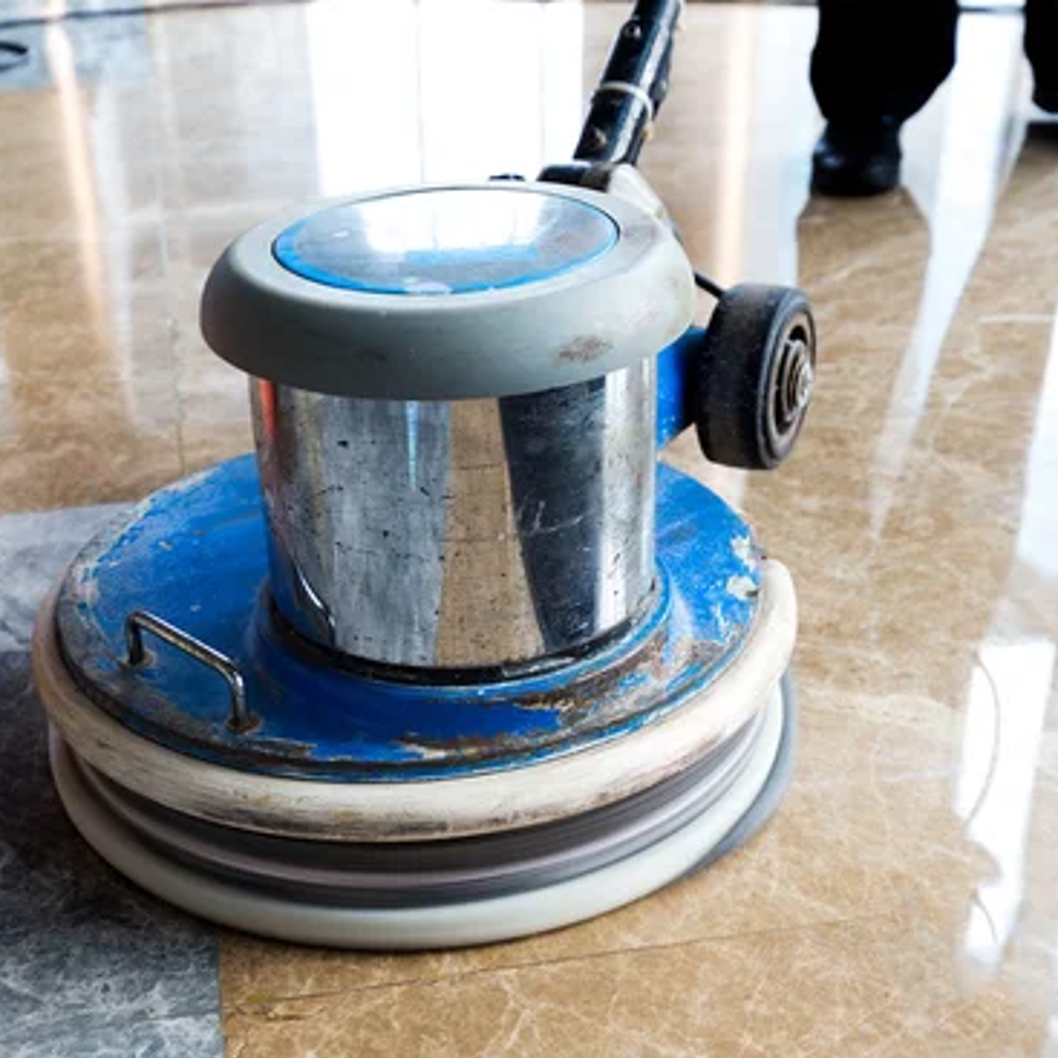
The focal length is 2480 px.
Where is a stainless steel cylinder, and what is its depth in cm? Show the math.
Location: (462, 520)
Edges: (269, 526), (652, 511)
Size in pixels = sqrt((652 - 269)^2 + (526 - 511)^2) = 383 px
Real size: about 22.9 cm
Distance = focal length * real size / size in pixels = 2480 * 22.9 / 383 = 148.3 cm
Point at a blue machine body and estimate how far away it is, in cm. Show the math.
Location: (358, 704)
Edges: (64, 641), (733, 652)
Size in pixels = sqrt((733 - 64)^2 + (652 - 641)^2) = 669 px
Real size: about 42.0 cm
Distance = focal length * real size / size in pixels = 2480 * 42.0 / 669 = 155.7 cm
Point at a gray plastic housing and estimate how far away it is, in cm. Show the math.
Location: (454, 321)
Edges: (200, 327), (696, 304)
Size in pixels = sqrt((696 - 200)^2 + (327 - 304)^2) = 497 px
Real size: about 28.0 cm
Distance = focal length * real size / size in pixels = 2480 * 28.0 / 497 = 139.7 cm
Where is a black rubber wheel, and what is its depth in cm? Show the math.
Location: (756, 376)
Edges: (739, 465), (771, 286)
Size in pixels = sqrt((771 - 739)^2 + (465 - 286)^2) = 182 px
Real size: about 11.6 cm
Distance = focal length * real size / size in pixels = 2480 * 11.6 / 182 = 158.1 cm
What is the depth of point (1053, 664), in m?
1.780
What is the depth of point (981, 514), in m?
2.004
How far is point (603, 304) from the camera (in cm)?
140.6
